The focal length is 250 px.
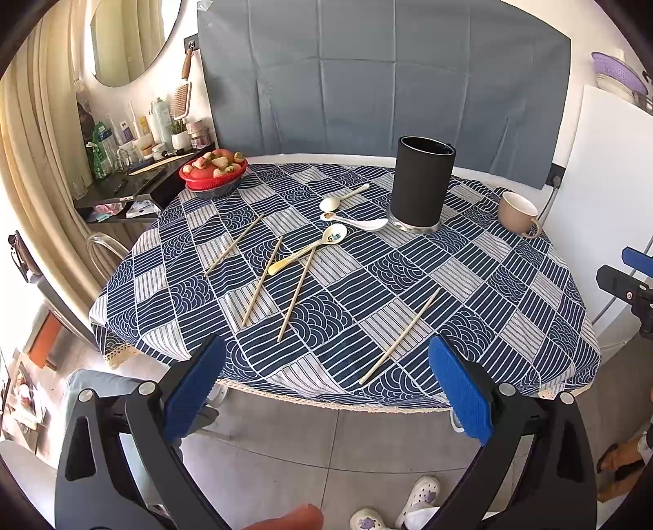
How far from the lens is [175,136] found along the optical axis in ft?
2.173

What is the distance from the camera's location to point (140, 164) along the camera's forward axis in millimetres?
670

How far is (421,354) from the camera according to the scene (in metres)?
0.287

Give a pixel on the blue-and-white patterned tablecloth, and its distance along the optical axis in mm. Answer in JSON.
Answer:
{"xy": [469, 285], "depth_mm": 359}

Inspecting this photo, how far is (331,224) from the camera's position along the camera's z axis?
0.481 m

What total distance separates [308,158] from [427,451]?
3.749 feet

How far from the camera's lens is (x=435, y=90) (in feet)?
1.718

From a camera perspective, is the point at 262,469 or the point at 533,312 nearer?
the point at 533,312

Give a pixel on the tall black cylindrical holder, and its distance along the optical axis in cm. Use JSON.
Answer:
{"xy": [420, 184], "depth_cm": 39.4}

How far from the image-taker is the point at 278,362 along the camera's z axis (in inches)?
11.23

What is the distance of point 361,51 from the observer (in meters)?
0.486

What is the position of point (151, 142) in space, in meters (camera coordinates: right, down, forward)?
(-0.653, -0.464, 0.694)

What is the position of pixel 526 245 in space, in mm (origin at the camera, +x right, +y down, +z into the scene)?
(452, -45, 429)

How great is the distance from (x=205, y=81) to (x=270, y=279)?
718 millimetres

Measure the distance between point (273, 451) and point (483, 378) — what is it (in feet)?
3.223

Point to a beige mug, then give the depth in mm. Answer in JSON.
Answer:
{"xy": [518, 214], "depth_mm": 412}

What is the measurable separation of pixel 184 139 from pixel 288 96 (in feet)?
1.247

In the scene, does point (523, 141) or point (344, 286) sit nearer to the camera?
point (344, 286)

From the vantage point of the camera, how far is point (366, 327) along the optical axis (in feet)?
1.052
